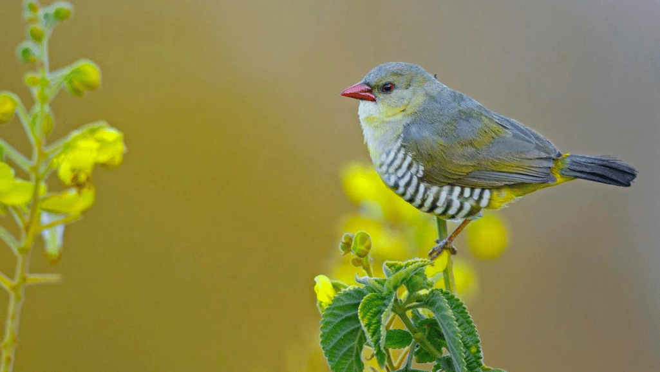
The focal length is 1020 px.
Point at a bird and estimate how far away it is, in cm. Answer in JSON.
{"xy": [459, 149], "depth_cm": 31.8}
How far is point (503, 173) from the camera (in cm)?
31.7
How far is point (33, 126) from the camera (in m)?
0.24
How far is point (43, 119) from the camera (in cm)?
23.9
